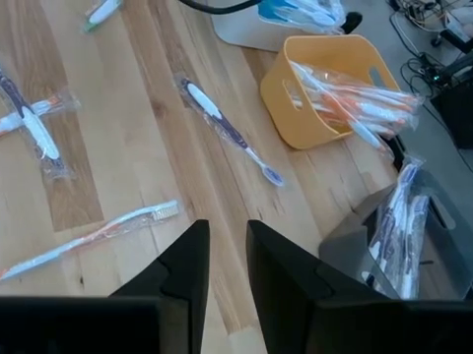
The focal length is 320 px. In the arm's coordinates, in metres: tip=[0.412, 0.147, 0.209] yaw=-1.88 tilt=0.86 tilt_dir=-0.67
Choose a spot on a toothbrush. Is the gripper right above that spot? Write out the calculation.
Toothbrush: pixel (149, 215)
Spot straight below the gripper: (119, 289)
Gap right in the image ≈ 0.023 m
Gap up in the image ≈ 0.075 m
Image right, in the arm's axes = (cos(yaw), sin(yaw)) = (cos(-1.88), sin(-1.88)) = (-0.304, -0.953)
Image up, in the arm's axes = (-sin(yaw), cos(yaw)) = (0.953, -0.304)
Move = gap right × image right + gap up × image up = 0.023 × (-0.304, -0.953) + 0.075 × (0.953, -0.304) = (0.064, -0.045) m
New position = tip + move = (0.412, 0.147) + (0.064, -0.045) = (0.476, 0.102) m
Length of the move = √(0.064² + (-0.045)²) = 0.078 m
Lined up (within 0.02 m)? 0.078 ≥ 0.02, so no
